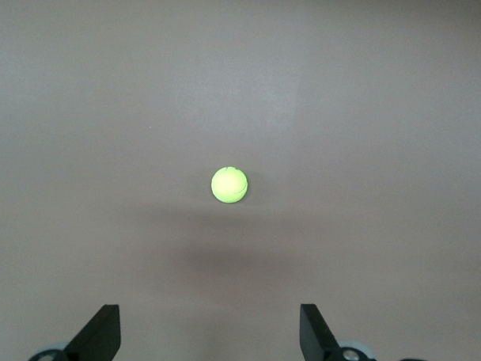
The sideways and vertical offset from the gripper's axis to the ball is 0.3 inches right and 1.7 inches up.
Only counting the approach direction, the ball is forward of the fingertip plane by 15.2 inches.
